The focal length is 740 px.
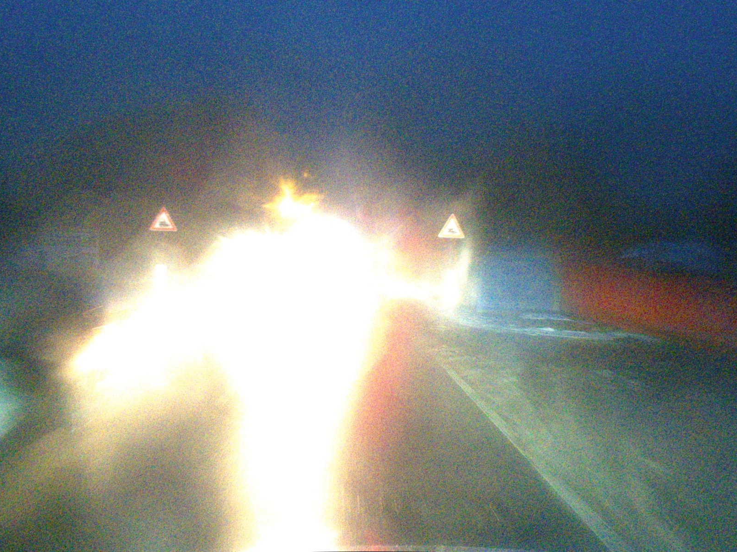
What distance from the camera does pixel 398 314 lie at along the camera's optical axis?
975 inches

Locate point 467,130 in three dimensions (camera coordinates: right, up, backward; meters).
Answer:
(3.22, 4.51, -24.11)

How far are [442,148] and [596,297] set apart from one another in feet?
22.2

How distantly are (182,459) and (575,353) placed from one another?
10734 mm

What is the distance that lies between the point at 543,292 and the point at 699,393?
13870 mm

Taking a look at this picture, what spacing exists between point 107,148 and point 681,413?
64.8 feet

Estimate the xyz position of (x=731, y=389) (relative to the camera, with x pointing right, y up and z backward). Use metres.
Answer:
(5.70, -1.70, -11.66)

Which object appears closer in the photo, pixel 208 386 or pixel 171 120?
pixel 208 386

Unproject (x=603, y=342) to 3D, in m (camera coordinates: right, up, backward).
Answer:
(5.80, -1.56, -18.34)

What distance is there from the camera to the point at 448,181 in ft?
80.1

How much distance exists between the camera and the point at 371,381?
1035cm

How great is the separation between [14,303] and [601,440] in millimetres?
5086

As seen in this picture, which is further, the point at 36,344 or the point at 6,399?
the point at 36,344

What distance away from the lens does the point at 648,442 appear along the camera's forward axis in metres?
6.82

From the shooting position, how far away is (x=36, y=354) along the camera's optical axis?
5.43 metres

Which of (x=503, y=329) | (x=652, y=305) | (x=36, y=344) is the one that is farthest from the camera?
(x=503, y=329)

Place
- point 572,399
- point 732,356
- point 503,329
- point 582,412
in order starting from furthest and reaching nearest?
point 503,329 > point 732,356 > point 572,399 > point 582,412

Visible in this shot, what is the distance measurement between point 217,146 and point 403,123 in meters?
6.14

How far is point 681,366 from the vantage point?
14061 mm

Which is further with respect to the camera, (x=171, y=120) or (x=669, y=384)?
(x=171, y=120)

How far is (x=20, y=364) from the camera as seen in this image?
5.23 metres

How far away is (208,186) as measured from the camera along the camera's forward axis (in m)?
24.5

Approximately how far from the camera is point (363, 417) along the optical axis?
773 centimetres
